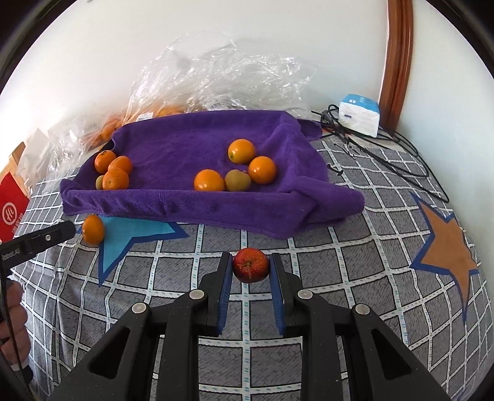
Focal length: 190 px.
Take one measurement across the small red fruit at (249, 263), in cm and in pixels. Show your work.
True size: about 2.2 cm
Edge pixels: (246, 247), (254, 282)
Apparent size = sqrt((254 - 246)^2 + (282 - 247)^2) = 36 px
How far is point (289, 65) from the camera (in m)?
0.27
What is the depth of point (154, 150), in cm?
28.0
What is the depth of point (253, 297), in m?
0.14
